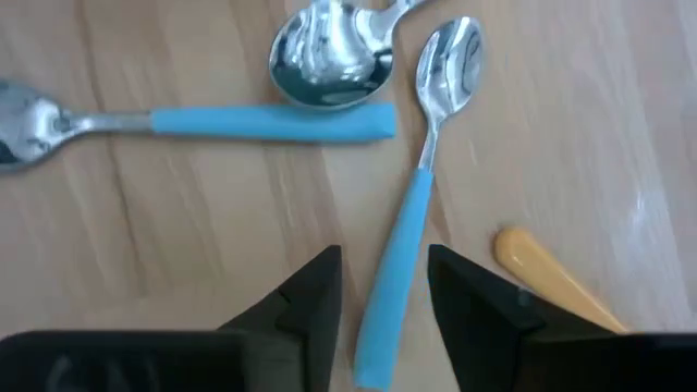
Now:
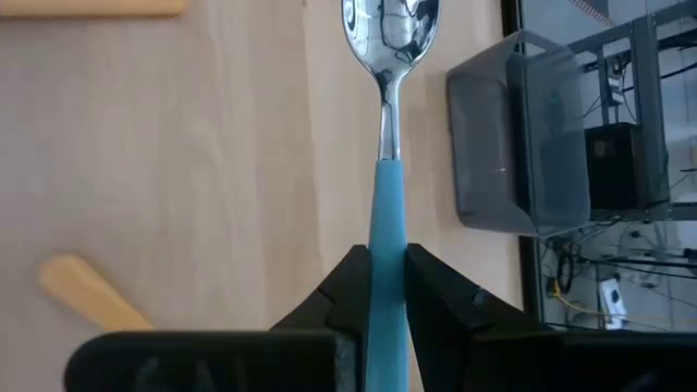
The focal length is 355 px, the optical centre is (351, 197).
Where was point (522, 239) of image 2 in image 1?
out of view
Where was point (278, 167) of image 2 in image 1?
[660, 98]
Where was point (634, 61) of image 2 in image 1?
out of view
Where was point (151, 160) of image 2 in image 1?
[552, 114]
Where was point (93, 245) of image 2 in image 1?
[525, 218]
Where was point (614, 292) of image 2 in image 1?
out of view
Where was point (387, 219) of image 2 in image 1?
moved
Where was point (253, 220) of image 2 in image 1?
[648, 168]
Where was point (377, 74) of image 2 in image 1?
moved
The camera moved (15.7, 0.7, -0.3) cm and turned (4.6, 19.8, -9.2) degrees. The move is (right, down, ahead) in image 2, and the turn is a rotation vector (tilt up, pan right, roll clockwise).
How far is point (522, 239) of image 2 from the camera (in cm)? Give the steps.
Match in image 1: out of view, so can't triangulate
Depth ≈ 45.4 cm
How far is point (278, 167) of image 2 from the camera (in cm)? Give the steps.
Match in image 1: (660, 98)
Lens distortion: small
Without the rotation = (660, 98) rotated by (-4.6, -19.8, 9.2) degrees = (494, 176)
Shift in x = 494 − 278 = 216 px
Pixels from centre = 494 − 351 = 143 px
Depth = (focal length × move right − pixels from centre × move ahead) ÷ shift = (355 × 15.7 − 143 × (-0.3)) ÷ 216 = (5573.5 − (-42.9)) ÷ 216 = 5616.4 ÷ 216 = 26.0 cm
